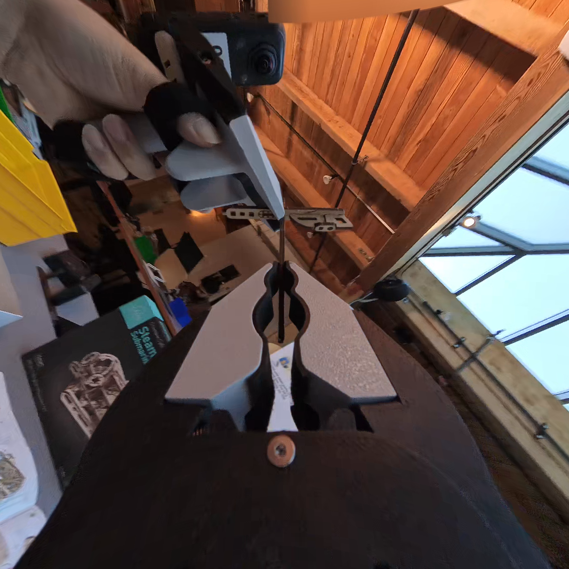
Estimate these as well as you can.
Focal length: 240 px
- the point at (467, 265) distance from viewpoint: 10.7 feet
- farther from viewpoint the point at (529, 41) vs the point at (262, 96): the point at (262, 96)
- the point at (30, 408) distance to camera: 1.0 feet
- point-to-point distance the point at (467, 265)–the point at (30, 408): 13.5 feet
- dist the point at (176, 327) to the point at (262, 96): 13.7 feet
